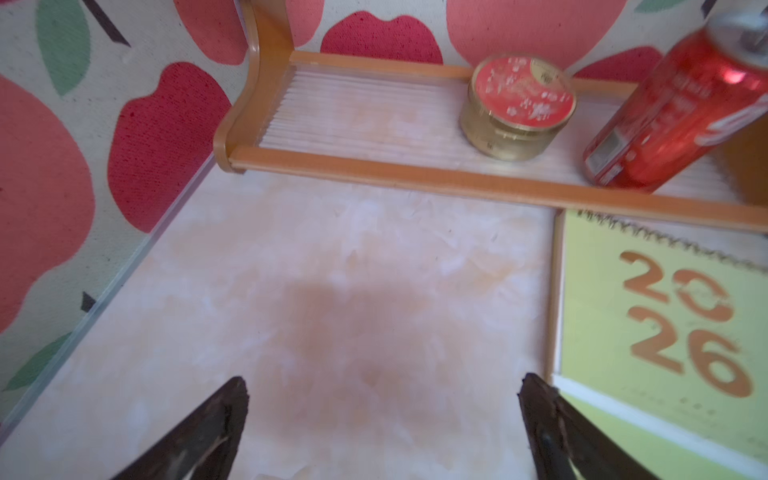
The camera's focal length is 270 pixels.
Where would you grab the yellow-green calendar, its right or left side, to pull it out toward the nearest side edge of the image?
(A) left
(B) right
B
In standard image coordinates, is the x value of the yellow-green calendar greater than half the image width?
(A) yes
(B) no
A
